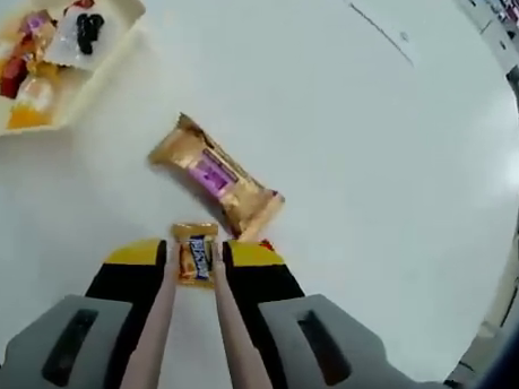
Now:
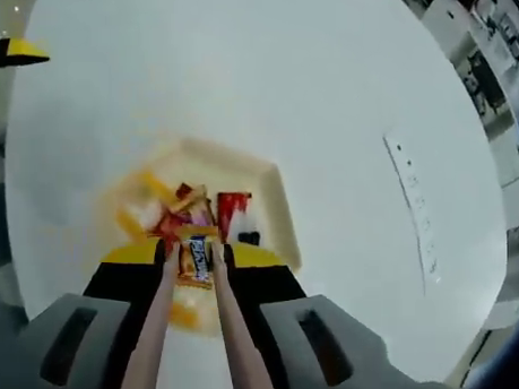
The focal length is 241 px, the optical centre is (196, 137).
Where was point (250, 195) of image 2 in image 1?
[93, 0]
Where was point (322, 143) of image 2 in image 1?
out of view
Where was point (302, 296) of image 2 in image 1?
on the gripper
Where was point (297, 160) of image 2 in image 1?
out of view
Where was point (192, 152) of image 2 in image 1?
[43, 0]
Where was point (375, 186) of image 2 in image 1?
out of view
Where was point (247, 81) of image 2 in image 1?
out of view
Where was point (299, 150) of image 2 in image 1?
out of view
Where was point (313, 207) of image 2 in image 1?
out of view
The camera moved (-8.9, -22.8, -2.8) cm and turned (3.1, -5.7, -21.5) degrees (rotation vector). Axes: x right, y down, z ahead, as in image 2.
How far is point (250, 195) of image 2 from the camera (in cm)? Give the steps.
Match in image 1: (93, 0)
Lens distortion: too large to triangulate
Depth by eye ≈ 25.6 cm
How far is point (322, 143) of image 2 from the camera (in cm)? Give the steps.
Match in image 1: out of view, so can't triangulate
Depth by eye ≈ 29.8 cm
